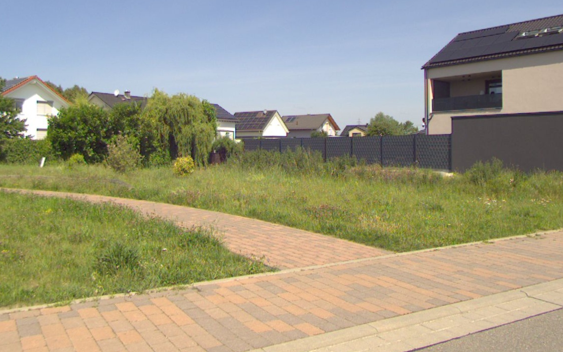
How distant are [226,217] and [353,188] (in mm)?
4560

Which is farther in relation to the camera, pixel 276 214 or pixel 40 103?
pixel 40 103

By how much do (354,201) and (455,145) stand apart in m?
21.4

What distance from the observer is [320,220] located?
27.1 feet

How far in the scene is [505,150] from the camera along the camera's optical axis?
92.5 feet

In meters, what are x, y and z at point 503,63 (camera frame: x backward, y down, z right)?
(-30.50, -6.53, 13.16)

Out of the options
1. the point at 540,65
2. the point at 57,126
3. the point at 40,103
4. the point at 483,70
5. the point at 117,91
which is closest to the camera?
the point at 540,65

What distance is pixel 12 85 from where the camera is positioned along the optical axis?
1786 inches

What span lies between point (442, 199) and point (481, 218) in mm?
2603

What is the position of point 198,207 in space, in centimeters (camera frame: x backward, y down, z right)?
(-1043, 63, -178)

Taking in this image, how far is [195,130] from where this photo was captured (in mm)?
41739

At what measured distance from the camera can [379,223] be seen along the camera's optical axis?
7.90 metres

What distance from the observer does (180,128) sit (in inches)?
1674

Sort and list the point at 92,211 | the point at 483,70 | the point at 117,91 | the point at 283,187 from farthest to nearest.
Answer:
the point at 117,91, the point at 483,70, the point at 283,187, the point at 92,211

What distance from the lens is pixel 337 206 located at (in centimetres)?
914

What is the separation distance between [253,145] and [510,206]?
34.9 m

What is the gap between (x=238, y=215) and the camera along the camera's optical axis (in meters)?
9.36

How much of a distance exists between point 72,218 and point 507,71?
28388 mm

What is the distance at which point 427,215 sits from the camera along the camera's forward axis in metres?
8.62

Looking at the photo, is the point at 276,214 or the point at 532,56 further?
the point at 532,56

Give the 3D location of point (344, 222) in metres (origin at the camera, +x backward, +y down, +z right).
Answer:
(-8.01, 0.69, 0.96)

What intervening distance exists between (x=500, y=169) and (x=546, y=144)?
2452 mm

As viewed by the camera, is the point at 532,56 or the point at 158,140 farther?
the point at 158,140
